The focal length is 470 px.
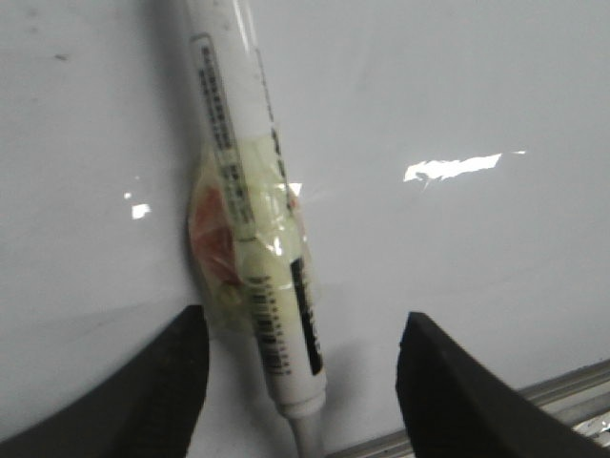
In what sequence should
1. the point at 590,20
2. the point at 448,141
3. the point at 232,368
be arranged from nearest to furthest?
the point at 232,368 < the point at 448,141 < the point at 590,20

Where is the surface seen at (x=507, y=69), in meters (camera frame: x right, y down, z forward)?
(0.064, -0.044, 0.150)

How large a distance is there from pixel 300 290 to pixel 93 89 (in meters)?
0.064

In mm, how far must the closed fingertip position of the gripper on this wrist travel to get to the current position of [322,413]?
27

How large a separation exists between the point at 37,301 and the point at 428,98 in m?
0.113

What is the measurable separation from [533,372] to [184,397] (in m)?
0.122

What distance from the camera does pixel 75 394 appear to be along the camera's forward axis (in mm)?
106

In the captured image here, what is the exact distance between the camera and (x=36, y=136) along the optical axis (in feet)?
0.330

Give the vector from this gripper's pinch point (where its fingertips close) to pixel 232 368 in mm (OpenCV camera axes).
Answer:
(-18, 7, 4)

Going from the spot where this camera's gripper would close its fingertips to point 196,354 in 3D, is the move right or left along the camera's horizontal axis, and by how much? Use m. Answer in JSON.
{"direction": "left", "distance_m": 0.023}

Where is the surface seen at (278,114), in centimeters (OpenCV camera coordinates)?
(-0.7, -2.5, 12.1)

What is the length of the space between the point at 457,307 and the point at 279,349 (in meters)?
0.067

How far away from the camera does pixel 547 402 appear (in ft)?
0.539

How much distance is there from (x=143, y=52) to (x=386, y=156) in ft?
0.225

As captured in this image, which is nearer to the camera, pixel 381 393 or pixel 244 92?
pixel 244 92

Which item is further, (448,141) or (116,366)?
(448,141)

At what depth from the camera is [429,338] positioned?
3.83 inches

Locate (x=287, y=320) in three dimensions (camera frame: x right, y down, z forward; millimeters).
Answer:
(-4, 24, 104)

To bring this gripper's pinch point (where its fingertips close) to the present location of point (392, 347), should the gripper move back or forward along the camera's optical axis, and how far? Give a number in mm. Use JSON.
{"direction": "forward", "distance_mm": 22}

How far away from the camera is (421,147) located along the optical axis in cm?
13.8

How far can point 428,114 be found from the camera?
0.139 metres

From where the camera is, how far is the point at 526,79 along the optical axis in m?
0.153

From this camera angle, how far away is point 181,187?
11.3cm

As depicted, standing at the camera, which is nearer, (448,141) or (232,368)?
(232,368)

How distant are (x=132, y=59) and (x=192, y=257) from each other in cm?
4.8

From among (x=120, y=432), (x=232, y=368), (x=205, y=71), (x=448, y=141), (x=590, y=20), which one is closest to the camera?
(x=120, y=432)

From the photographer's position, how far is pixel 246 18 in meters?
0.105
